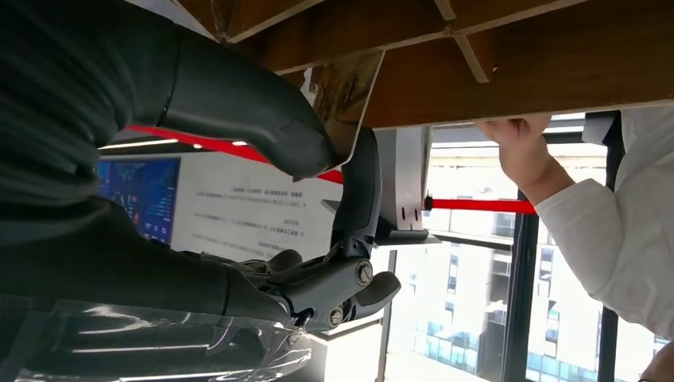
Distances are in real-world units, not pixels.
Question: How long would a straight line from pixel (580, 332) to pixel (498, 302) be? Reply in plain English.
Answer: Around 2.3 feet, point to point.

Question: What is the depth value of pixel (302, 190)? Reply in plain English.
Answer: Somewhere near 12.1 feet.

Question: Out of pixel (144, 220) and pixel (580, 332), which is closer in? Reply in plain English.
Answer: That would be pixel (580, 332).

